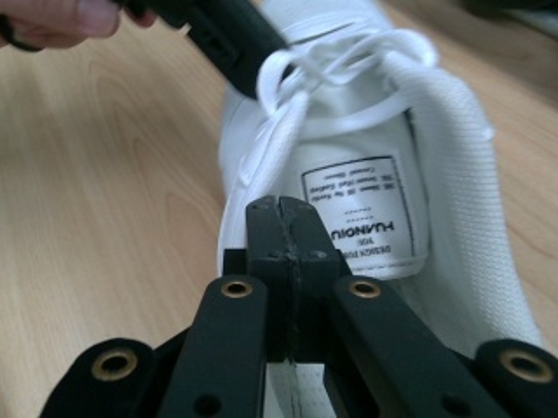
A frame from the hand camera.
In terms of distance from the camera, does pixel (251, 352) exceed pixel (46, 298)? Answer: Nope.
If I'm looking through this camera, how far away is pixel (457, 215) in centimeters? Answer: 10.0 cm.
What depth would a depth sensor at the camera report for pixel (197, 281) in centimeters? Answer: 19.5 cm.
Which is closer: pixel (337, 321), pixel (122, 335)? Answer: Pixel (337, 321).
If I'm looking through this camera, how far away is pixel (82, 279) in centimeters? Answer: 20.6 cm.
Estimate the true distance between pixel (82, 279) and pixel (197, 281). In centimeters, please. Answer: 7.0 cm.
